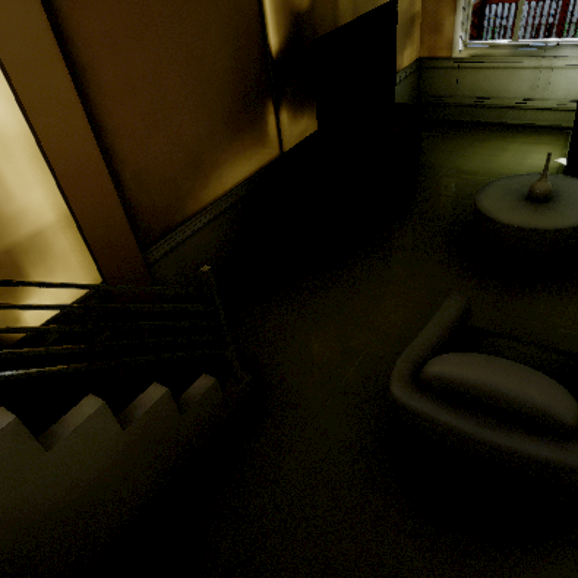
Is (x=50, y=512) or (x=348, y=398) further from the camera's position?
(x=348, y=398)

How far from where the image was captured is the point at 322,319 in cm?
344

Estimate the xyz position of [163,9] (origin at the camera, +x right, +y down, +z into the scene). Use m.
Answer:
(-0.73, -1.58, 2.94)

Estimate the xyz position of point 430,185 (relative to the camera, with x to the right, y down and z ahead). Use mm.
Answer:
(1411, -992, 4933)

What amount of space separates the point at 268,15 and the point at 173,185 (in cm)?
148

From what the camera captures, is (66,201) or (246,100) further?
(246,100)

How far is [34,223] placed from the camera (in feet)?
8.24

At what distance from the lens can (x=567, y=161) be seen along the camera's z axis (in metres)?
4.63

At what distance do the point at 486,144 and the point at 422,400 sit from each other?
456 cm

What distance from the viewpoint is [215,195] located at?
3.63 metres

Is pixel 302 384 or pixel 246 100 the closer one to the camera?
pixel 302 384

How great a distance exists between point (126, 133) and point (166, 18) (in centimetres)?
71

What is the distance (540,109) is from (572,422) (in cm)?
503

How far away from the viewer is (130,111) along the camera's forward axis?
289 centimetres

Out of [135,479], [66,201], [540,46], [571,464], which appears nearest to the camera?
[571,464]

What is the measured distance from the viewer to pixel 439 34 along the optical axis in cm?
582

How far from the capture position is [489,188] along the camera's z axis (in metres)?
3.94

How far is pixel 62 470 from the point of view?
176 centimetres

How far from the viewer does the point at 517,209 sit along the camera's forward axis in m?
3.61

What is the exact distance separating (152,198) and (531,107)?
4.58m

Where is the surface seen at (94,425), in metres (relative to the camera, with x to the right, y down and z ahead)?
(-0.81, 0.57, 1.85)

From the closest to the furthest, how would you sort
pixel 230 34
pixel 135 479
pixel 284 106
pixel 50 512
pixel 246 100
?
pixel 50 512 → pixel 135 479 → pixel 230 34 → pixel 246 100 → pixel 284 106

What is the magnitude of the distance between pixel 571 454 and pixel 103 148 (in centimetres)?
271
